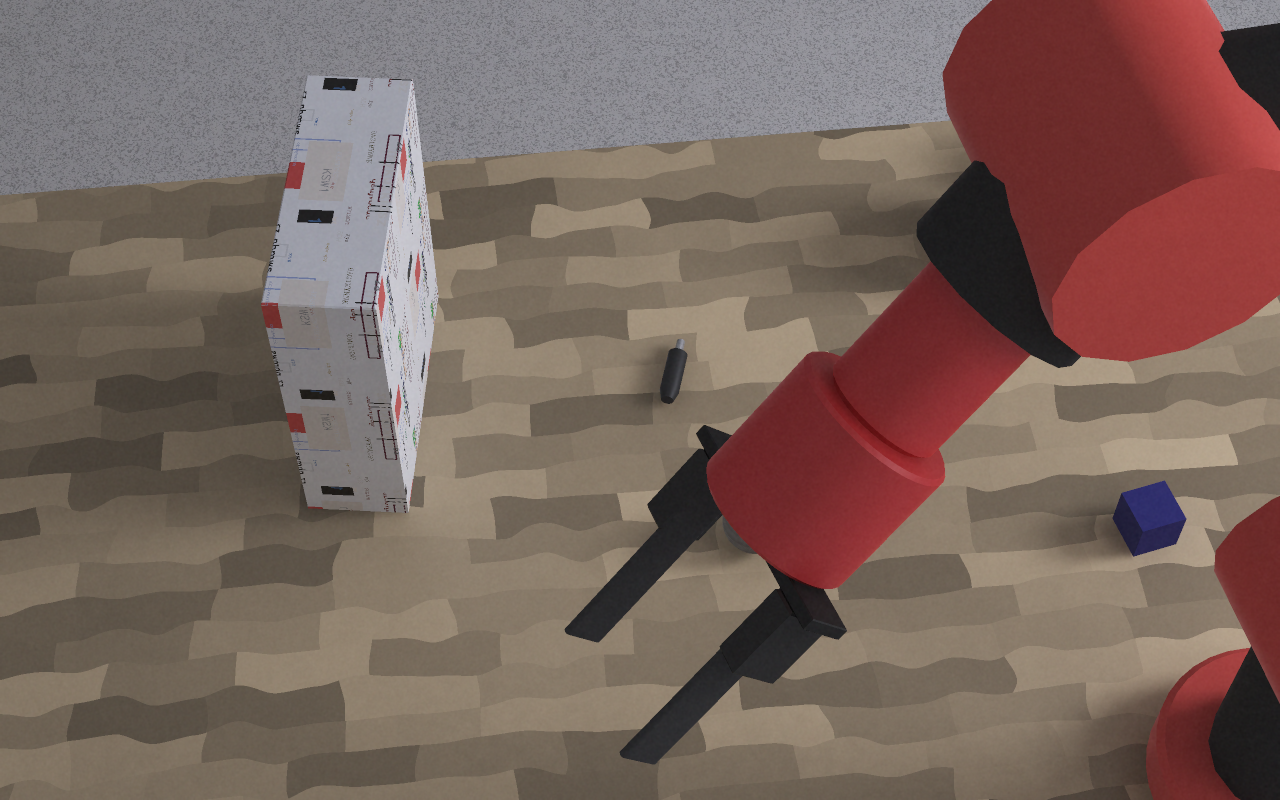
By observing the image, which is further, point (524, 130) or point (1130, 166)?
point (524, 130)

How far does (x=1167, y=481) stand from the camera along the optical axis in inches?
49.64

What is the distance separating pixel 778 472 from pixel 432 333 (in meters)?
0.580

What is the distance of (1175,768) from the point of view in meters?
1.112

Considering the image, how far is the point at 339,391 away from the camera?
114.3 cm

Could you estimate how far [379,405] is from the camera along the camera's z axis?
3.778 ft

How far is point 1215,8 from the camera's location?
2416 mm

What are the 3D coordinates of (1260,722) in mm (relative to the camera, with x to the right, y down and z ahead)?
(315, 164, 1047)

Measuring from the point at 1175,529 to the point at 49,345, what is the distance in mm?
709

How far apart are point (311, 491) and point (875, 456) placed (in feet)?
1.805

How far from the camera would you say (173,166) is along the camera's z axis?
226.3 centimetres

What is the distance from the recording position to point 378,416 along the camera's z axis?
3.808 ft

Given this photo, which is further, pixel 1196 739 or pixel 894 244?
pixel 894 244

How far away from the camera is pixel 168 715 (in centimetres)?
116.5

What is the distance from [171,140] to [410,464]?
115.8cm

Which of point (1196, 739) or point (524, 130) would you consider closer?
point (1196, 739)

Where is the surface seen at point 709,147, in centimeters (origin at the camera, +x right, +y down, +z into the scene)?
(4.8, -17.4, 141.7)

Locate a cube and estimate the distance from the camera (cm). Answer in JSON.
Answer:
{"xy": [1149, 518], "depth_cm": 121.2}
